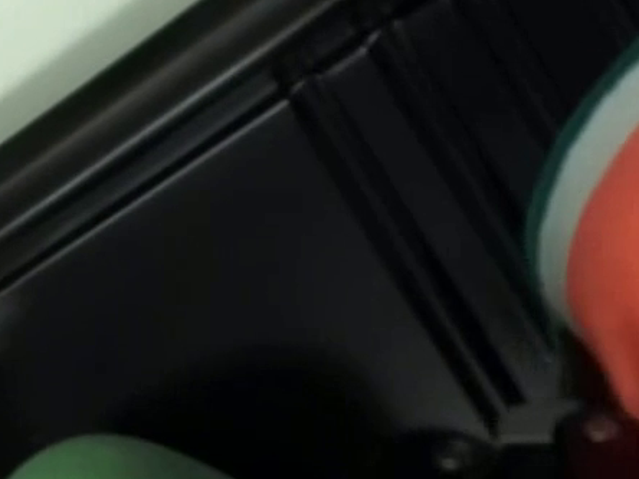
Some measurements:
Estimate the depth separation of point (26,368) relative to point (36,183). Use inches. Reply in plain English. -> 1.5 inches.
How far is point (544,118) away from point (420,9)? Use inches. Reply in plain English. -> About 1.2 inches apart.
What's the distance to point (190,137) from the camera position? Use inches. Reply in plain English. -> I'd say 7.9 inches.
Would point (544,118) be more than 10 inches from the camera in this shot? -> no
